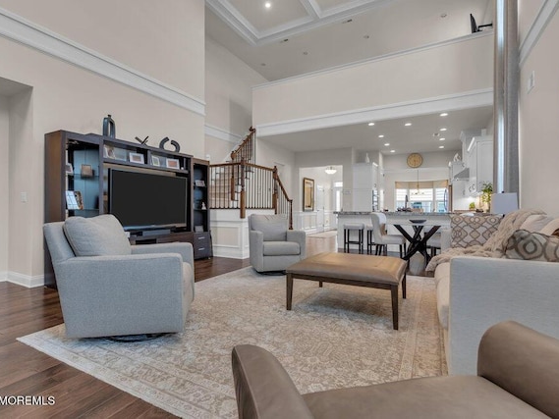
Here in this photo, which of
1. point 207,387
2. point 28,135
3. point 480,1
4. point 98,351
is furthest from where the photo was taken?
point 480,1

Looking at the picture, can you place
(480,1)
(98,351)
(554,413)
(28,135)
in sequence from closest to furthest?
(554,413), (98,351), (28,135), (480,1)

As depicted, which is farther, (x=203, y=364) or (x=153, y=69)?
(x=153, y=69)

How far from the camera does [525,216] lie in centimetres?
282

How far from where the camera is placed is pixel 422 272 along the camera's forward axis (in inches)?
179

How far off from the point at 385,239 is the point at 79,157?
15.6 feet

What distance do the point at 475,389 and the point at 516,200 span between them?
12.6 feet

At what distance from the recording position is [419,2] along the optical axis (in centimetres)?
717

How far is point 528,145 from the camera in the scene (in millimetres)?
3889

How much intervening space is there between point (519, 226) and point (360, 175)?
22.4 ft

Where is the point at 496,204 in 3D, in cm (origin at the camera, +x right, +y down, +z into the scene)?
(275, -6, 391)

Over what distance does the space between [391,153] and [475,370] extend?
34.0 ft

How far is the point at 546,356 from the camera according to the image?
0.84 metres

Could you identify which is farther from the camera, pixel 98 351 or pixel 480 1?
pixel 480 1

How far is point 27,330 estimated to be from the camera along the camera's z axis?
2343mm

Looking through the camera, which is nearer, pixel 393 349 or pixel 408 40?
pixel 393 349

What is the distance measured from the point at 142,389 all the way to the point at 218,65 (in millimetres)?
8521

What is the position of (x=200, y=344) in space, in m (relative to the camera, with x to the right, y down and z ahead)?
(-0.55, 0.94, 2.09)

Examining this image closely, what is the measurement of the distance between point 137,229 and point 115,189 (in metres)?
0.70

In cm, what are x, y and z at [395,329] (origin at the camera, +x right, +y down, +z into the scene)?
(90, 93, 237)

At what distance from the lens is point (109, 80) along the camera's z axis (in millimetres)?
4495

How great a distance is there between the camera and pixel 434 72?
5.96 m

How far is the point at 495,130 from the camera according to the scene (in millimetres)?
4563
